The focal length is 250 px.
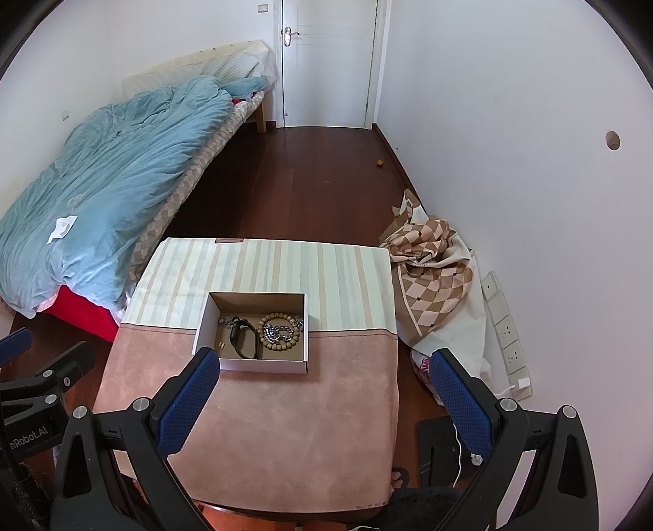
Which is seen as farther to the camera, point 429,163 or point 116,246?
point 429,163

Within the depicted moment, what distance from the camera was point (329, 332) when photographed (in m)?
0.450

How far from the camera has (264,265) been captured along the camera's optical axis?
0.542m

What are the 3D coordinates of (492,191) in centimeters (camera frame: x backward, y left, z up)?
(-71.3, -56.9, 26.1)

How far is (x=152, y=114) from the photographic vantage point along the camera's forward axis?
1.225m

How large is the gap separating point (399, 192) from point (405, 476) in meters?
1.514

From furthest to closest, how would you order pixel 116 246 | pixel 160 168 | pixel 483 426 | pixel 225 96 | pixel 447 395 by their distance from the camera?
pixel 225 96
pixel 160 168
pixel 116 246
pixel 447 395
pixel 483 426

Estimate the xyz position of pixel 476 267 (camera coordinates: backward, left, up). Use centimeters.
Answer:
(-81.5, -55.0, -0.1)

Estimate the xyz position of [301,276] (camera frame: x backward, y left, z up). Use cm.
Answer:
(-52.8, 5.2, -2.4)

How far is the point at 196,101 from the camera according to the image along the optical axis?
1.086 metres

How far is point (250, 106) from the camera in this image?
1438mm

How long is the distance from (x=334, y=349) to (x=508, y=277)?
0.613 metres

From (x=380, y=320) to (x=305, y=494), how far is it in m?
0.345

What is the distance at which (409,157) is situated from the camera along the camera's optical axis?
4.877ft

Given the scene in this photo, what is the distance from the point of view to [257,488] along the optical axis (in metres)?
0.264

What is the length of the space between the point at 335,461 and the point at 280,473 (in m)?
0.088

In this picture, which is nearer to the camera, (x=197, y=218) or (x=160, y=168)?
(x=160, y=168)

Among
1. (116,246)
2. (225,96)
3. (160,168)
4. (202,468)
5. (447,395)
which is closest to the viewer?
(447,395)

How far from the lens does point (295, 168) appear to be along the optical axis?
167.7 cm

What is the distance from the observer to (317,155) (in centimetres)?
181.7

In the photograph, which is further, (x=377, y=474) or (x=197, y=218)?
(x=197, y=218)

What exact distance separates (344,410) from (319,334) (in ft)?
0.473

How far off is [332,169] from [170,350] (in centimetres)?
155.6
